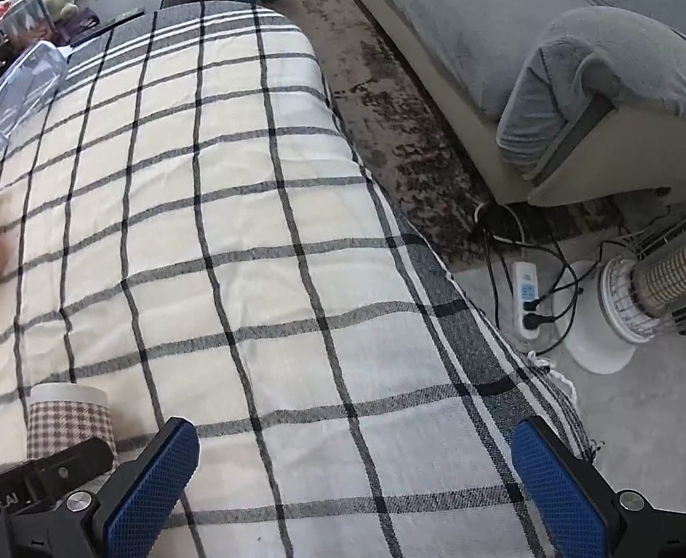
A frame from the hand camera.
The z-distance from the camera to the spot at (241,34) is 12.8 in.
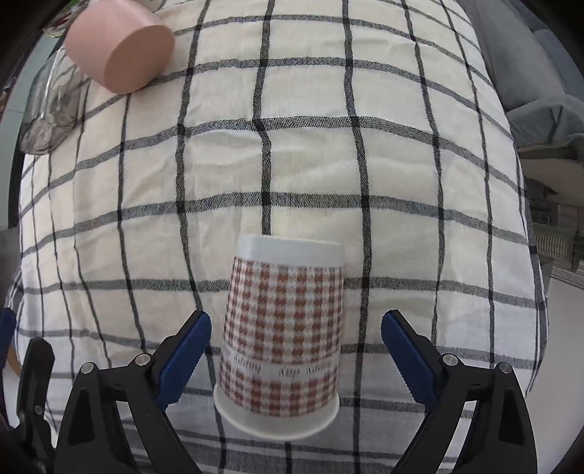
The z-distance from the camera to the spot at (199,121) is 4.6 in.
